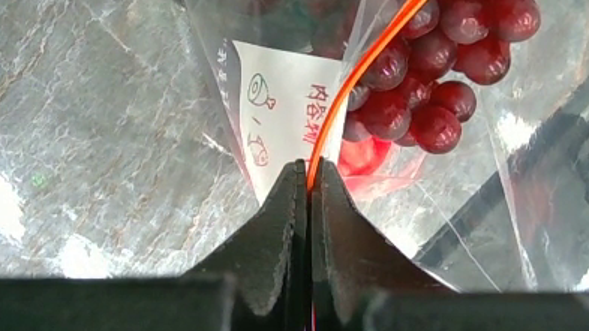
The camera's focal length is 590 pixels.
For a two-finger grasp, how wide is the dark maroon round fruit at pixel column 435, row 128?
1.9 cm
For a two-finger grasp, how wide is the red fruit at pixel column 385, row 114?
1.9 cm
